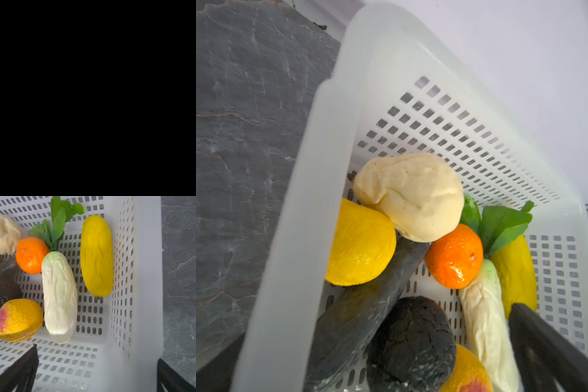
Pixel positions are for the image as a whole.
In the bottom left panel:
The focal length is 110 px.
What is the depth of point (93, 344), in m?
0.171
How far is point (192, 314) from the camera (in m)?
0.157
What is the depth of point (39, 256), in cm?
18.4
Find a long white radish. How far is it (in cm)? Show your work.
Position in the image: (60, 297)
Endpoints: (58, 251), (63, 343)
Apparent size = sqrt((63 - 58)**2 + (343 - 251)**2) = 92 px
Real size ~ 13.0 cm
Depth = focal length * real size / apparent size = 110 * 13.0 / 92 = 15.5 cm
